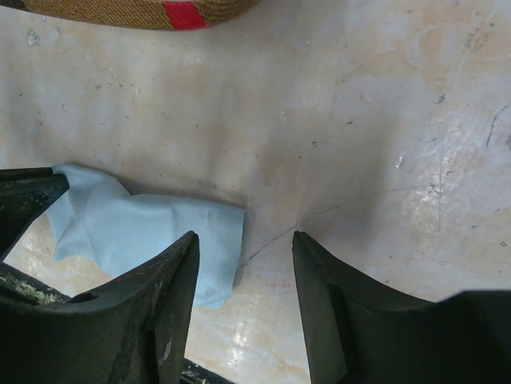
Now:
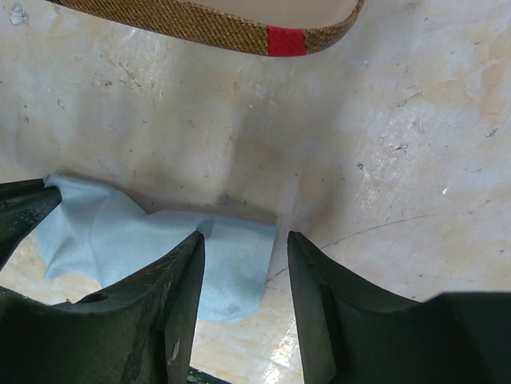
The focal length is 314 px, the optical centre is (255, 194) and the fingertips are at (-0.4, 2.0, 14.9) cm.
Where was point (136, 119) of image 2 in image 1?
[120, 116]
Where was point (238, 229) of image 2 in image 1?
[211, 212]
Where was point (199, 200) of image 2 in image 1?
[176, 185]
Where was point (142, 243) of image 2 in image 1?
[129, 224]
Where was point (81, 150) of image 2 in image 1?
[81, 146]
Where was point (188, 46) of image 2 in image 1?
[156, 47]
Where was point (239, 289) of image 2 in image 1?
[215, 272]
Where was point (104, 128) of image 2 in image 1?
[97, 125]
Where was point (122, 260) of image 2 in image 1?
[114, 241]
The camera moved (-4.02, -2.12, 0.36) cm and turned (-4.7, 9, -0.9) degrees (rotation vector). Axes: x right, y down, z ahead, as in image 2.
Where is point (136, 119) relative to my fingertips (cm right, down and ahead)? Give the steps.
Same point in image 1: (120, 116)
Lens distortion: small
With the camera's turn undone = (120, 116) rotated by (4.7, -9, 0.9) degrees = (54, 77)
Parallax in x = 54 − 136 = -82 px
Pixels from centre = 54 − 255 = -201 px
Depth = (focal length × move right − pixels from centre × move ahead) ÷ parallax = (314 × (-4.02) − (-201) × 0.36) ÷ (-82) = (-1262.28 − (-72.36)) ÷ (-82) = -1189.92 ÷ (-82) = 14.5 cm
Right of the camera = (x − centre x) × depth ÷ focal length = (136 − 255) × 14.5 ÷ 314 = -5.5 cm
Down from the camera = (y − centre y) × depth ÷ focal length = (119 − 194) × 14.5 ÷ 314 = -3.5 cm
Offset = (right, down, depth) − fingertips = (-5.5, -3.5, 14.5) − (-0.4, 2.0, 14.9) = (-5.1, -5.5, -0.4) cm
Is that point where the fingertips would close? no
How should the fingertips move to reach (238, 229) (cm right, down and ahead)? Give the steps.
Same point in image 1: (211, 212)
Lens distortion: small
With the camera's turn undone = (211, 212) rotated by (4.7, -9, 0.9) degrees = (159, 185)
Parallax in x = 159 − 238 = -79 px
Pixels from centre = 159 − 255 = -96 px
Depth = (focal length × move right − pixels from centre × move ahead) ÷ parallax = (314 × (-4.02) − (-96) × 0.36) ÷ (-79) = (-1262.28 − (-34.56)) ÷ (-79) = -1227.72 ÷ (-79) = 15.5 cm
Right of the camera = (x − centre x) × depth ÷ focal length = (238 − 255) × 15.5 ÷ 314 = -0.8 cm
Down from the camera = (y − centre y) × depth ÷ focal length = (229 − 194) × 15.5 ÷ 314 = 1.7 cm
Offset = (right, down, depth) − fingertips = (-0.8, 1.7, 15.5) − (-0.4, 2.0, 14.9) = (-0.4, -0.3, 0.6) cm
Is that point where the fingertips would close? maybe
